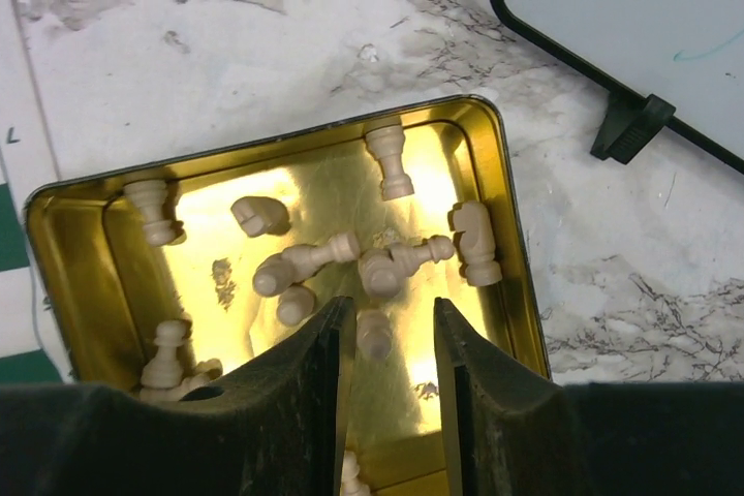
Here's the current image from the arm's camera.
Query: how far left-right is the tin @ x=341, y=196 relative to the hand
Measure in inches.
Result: It's 1.0 in left.
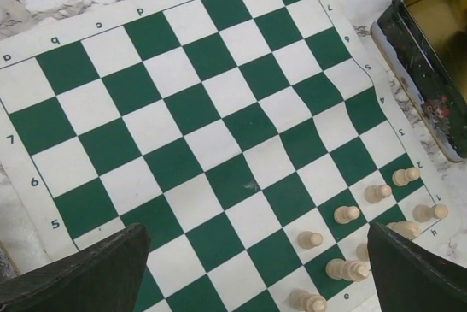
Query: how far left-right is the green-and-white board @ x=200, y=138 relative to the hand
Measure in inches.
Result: It's 2.2 in left.
